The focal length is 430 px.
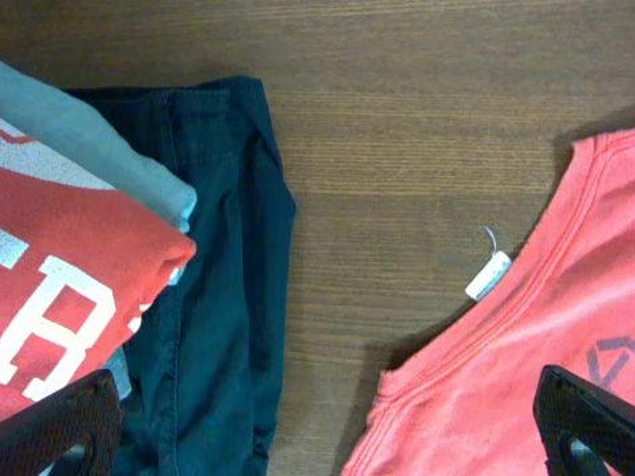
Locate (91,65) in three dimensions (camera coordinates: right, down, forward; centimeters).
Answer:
(-15.4, -11.8, 29.7)

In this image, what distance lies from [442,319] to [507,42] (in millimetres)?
182

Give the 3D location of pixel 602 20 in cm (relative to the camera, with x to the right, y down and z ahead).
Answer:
(18.2, -13.9, 26.6)

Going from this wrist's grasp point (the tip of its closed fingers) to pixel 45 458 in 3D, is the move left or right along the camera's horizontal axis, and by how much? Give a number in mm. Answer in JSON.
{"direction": "left", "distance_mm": 47}

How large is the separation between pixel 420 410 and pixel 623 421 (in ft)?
0.661

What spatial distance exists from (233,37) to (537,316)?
26.4 cm

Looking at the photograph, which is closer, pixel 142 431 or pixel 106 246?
pixel 106 246

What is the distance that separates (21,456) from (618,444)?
0.095 m

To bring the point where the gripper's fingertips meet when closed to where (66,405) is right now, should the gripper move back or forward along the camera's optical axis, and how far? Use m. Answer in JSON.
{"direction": "back", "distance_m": 0.017}

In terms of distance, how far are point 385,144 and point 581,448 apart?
218 millimetres

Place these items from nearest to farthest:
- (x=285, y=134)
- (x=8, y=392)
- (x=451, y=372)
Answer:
(x=8, y=392)
(x=451, y=372)
(x=285, y=134)

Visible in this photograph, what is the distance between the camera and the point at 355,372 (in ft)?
0.862

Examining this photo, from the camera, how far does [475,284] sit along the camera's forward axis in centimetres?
25.9

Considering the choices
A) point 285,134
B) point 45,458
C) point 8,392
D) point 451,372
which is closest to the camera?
point 45,458

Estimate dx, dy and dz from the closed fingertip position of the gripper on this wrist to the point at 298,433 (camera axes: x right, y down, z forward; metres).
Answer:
(-0.014, 0.086, 0.168)

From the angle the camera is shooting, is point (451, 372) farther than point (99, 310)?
Yes

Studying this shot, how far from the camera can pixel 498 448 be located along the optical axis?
0.814 ft

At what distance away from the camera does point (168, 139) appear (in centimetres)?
23.5

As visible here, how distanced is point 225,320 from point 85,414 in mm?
155

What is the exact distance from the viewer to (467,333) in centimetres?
25.4

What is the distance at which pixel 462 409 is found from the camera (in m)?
0.252

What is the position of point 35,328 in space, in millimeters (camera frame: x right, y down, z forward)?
(-111, 36, 171)

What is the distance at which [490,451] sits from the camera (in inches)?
9.78

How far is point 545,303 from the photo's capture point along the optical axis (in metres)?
0.251

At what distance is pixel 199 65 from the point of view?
0.950 ft

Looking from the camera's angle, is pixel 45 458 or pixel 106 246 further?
pixel 106 246

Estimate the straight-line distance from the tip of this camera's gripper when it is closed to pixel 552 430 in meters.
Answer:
0.048
